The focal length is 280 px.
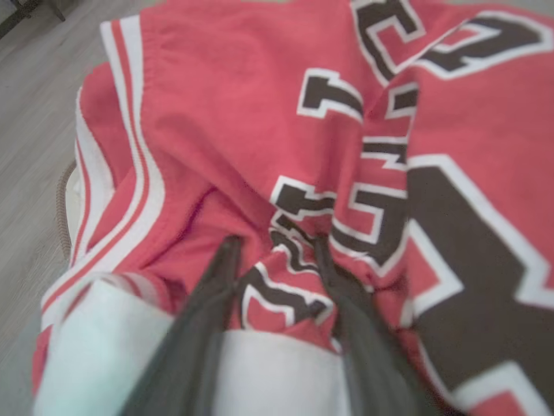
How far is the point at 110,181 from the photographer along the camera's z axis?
0.144 metres

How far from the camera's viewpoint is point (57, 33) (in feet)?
3.790

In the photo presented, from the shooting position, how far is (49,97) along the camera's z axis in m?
0.953

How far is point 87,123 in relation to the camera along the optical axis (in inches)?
5.52

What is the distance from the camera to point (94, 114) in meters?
0.138
